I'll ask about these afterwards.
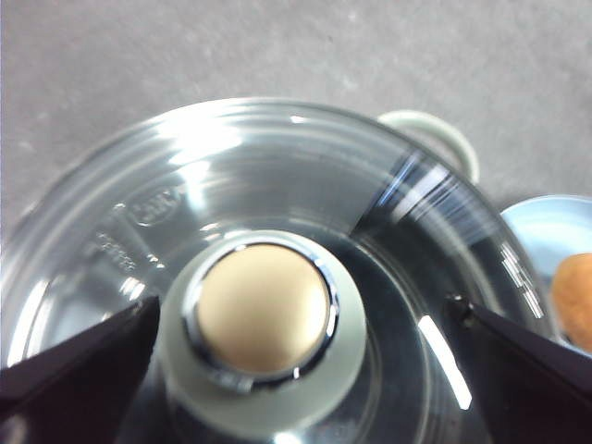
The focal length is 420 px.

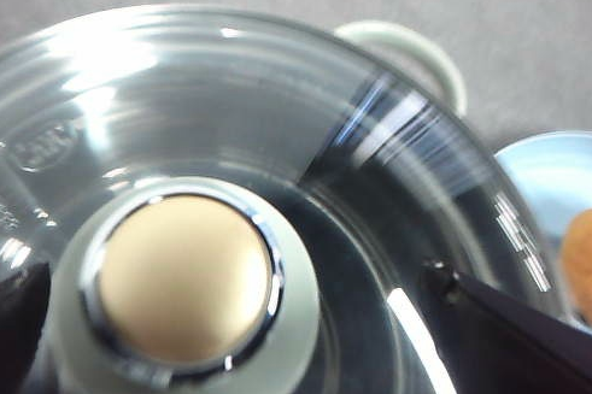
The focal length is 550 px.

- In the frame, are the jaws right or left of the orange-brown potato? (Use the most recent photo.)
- left
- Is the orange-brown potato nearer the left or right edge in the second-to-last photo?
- right
